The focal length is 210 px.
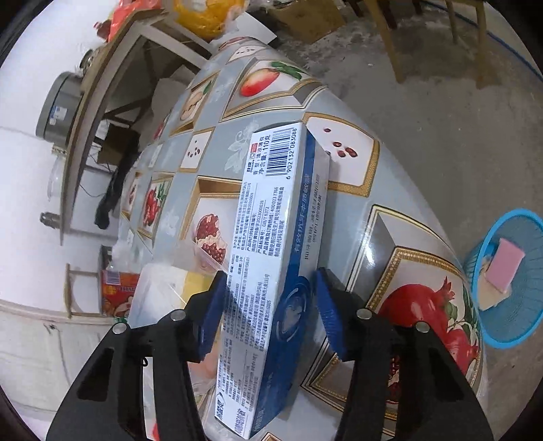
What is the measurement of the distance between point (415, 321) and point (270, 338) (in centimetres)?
7.7

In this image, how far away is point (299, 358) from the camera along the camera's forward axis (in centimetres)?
11.8

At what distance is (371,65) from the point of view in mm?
602

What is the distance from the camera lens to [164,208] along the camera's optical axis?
11.68 inches

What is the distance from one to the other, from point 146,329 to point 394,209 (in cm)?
14.1

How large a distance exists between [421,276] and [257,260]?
89 millimetres

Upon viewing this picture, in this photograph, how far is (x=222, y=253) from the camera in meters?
0.19

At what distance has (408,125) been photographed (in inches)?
19.94

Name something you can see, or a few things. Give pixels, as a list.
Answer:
- blue basket [509, 332]

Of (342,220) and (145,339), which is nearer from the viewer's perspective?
(145,339)

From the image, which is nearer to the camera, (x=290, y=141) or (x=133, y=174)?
(x=290, y=141)

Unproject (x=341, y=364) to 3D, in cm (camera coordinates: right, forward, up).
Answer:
(4.4, 10.0, -8.5)

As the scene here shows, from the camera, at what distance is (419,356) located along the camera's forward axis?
48mm

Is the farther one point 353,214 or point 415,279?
point 353,214

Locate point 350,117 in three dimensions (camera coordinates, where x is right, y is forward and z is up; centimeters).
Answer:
(6.7, 14.6, 8.8)

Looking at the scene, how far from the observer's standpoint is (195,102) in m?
0.33

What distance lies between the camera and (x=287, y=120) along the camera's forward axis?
165mm

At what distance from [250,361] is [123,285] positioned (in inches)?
8.34
